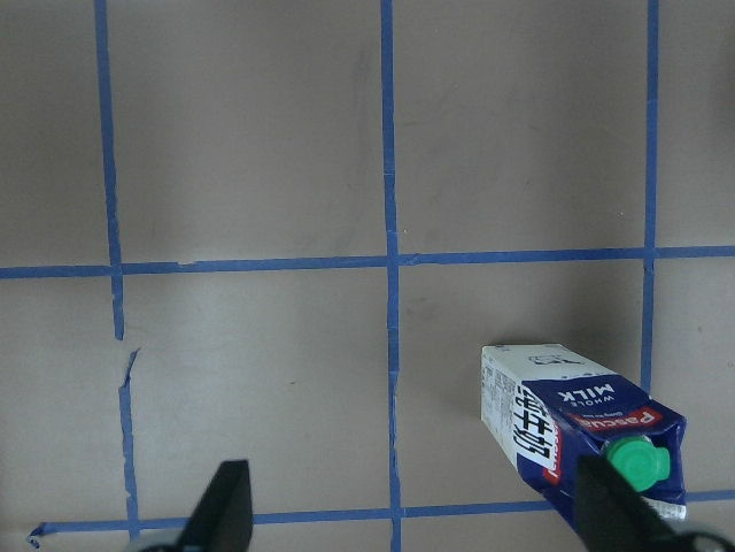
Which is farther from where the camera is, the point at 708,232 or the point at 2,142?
the point at 708,232

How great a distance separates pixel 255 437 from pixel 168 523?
0.117 metres

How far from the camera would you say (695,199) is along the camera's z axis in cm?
48.8

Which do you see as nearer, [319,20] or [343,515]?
[319,20]

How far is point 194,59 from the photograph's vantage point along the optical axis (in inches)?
17.94

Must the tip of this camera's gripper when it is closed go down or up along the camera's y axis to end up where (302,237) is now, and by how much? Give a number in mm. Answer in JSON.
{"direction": "up", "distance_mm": 92}

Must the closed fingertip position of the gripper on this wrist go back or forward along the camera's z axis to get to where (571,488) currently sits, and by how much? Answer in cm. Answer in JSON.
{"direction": "forward", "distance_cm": 16.6}

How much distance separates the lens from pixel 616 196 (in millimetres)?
484

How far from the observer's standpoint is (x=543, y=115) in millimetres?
474

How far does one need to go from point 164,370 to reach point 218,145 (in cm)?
20.7

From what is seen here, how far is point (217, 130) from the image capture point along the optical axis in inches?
18.21

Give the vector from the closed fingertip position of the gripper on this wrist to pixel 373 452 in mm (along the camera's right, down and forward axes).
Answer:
(-8, 107, 338)

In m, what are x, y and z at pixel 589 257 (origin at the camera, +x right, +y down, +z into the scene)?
(0.201, -0.017, 0.489)

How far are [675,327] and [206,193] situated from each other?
1.467ft

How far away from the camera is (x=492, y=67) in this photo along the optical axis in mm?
467

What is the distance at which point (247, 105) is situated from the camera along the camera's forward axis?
0.462 meters

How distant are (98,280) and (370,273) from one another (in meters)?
0.240

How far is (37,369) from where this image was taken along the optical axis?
47.6 centimetres

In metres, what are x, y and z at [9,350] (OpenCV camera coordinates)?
(-0.321, 0.066, 0.474)

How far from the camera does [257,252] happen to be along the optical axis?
47.5 cm

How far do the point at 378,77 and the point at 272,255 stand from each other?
18.1 cm

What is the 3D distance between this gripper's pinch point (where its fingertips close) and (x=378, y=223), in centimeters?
33.4

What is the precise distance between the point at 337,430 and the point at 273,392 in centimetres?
6.8

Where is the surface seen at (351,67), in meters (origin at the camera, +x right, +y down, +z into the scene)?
(-0.015, -0.180, 0.462)
